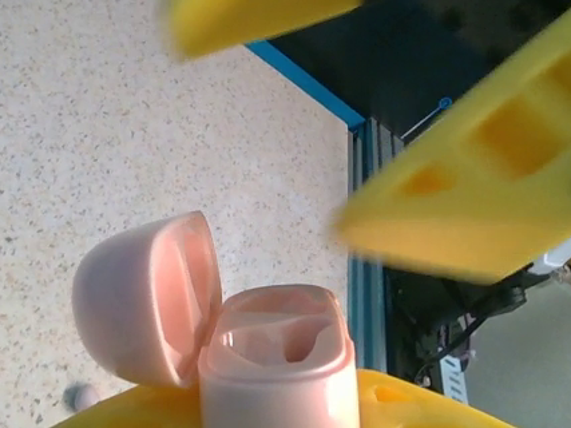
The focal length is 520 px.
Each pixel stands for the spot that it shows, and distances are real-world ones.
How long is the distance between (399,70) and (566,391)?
0.50 meters

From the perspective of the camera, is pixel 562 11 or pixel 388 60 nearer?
pixel 562 11

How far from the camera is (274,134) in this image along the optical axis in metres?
0.58

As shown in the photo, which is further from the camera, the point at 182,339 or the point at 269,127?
the point at 269,127

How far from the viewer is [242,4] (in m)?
0.10

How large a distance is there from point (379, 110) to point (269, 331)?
0.72 meters

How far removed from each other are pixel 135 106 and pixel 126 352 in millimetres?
423

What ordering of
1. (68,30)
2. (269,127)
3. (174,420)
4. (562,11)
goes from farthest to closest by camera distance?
(269,127) > (68,30) > (562,11) > (174,420)

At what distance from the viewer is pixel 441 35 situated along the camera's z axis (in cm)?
66.9

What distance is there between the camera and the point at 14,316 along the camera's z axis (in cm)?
30.0

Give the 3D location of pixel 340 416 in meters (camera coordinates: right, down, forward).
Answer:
(0.006, 0.023, 0.060)

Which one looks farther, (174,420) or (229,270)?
(229,270)

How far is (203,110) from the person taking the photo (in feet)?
1.70

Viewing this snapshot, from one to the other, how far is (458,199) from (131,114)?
0.41 m

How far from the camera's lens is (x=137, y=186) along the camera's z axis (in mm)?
411

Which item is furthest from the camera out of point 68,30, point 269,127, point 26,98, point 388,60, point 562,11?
point 388,60

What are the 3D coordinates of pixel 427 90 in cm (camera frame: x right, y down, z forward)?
(19.8, -17.3, 72.5)

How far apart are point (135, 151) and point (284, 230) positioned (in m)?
0.16

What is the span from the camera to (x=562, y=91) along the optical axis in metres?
0.08

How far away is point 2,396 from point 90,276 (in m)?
0.26

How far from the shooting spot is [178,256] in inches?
2.97

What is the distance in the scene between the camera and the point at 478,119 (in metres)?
0.07

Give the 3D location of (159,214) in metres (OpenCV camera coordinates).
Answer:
(-0.099, 0.000, 0.411)
